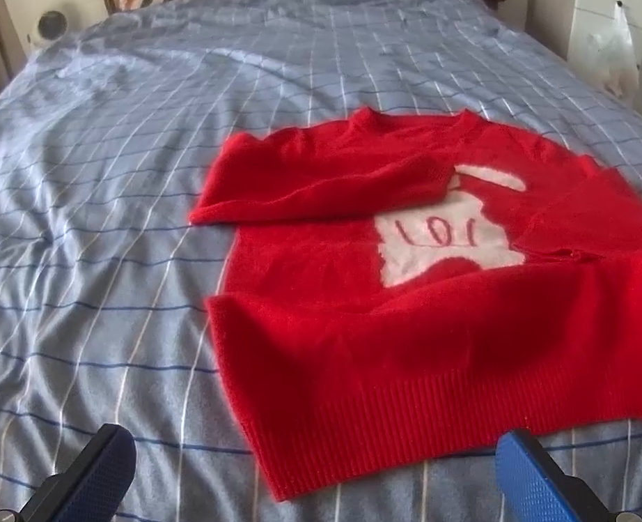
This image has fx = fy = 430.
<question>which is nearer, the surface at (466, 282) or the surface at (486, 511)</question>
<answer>The surface at (486, 511), by the look of it.</answer>
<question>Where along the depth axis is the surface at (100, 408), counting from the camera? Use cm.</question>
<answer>About 24.5 centimeters from the camera.</answer>
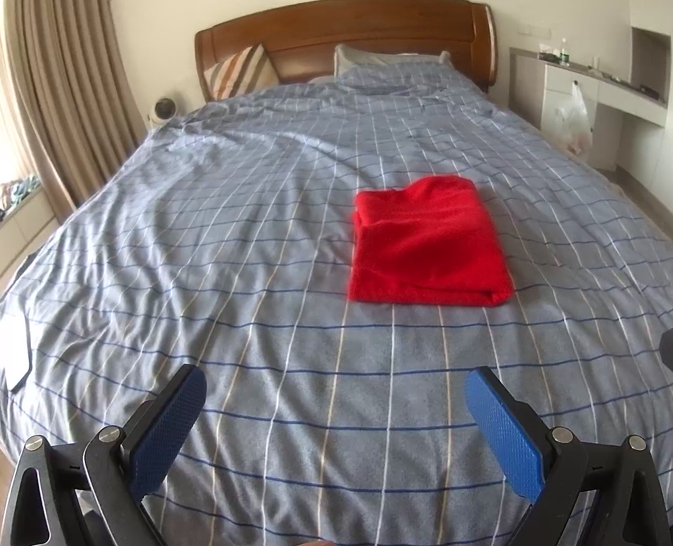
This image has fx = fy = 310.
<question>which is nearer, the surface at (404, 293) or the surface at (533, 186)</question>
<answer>The surface at (404, 293), by the look of it.</answer>
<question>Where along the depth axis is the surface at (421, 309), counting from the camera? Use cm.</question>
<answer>About 31.1 centimeters from the camera.</answer>
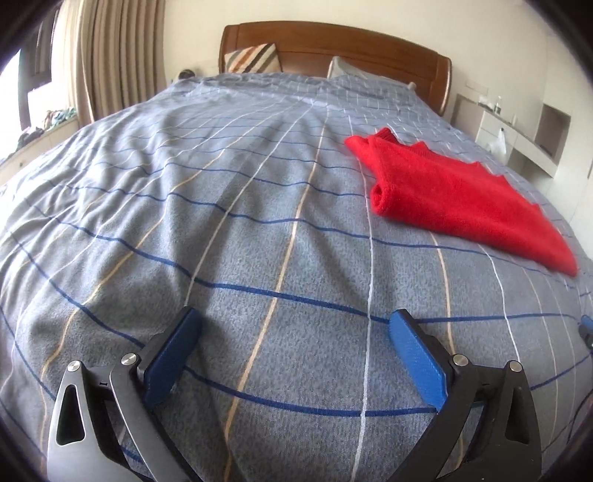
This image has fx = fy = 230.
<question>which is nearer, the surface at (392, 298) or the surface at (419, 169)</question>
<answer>The surface at (392, 298), by the look of it.</answer>
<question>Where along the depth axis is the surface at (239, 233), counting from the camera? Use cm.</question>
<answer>About 12.7 centimeters from the camera.</answer>
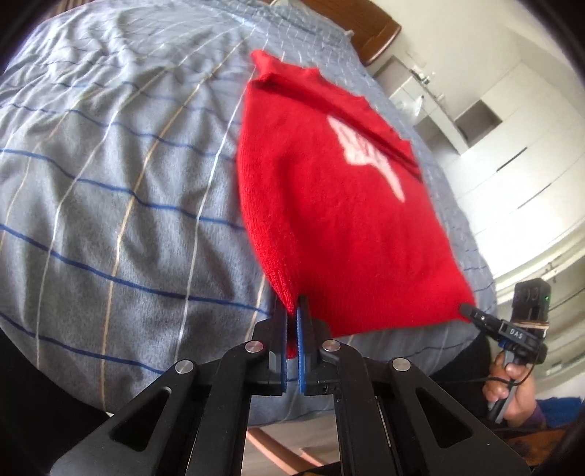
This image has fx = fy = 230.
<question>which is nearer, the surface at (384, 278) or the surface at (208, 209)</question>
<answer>The surface at (208, 209), by the look of it.</answer>
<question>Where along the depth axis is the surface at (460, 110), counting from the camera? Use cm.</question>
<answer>About 169.2 centimeters from the camera.</answer>
